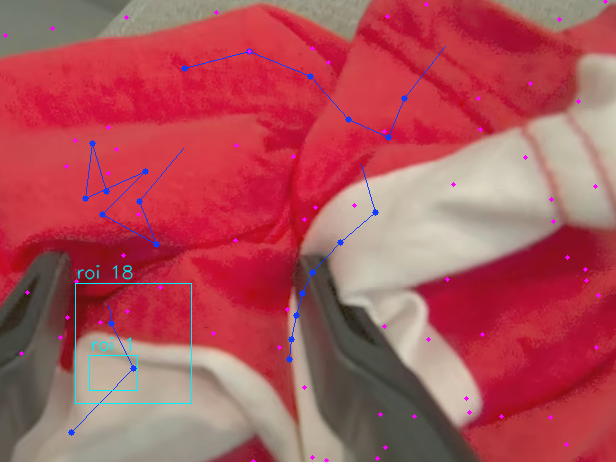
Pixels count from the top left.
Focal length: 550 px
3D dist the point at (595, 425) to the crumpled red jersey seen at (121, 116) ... 11cm
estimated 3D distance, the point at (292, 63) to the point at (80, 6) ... 59cm
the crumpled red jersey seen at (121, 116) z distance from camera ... 13cm
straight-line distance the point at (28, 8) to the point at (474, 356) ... 68cm
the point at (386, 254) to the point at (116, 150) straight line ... 6cm
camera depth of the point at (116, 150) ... 11cm
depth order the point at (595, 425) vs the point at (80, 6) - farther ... the point at (80, 6)
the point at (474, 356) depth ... 10cm
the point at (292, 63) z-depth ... 14cm
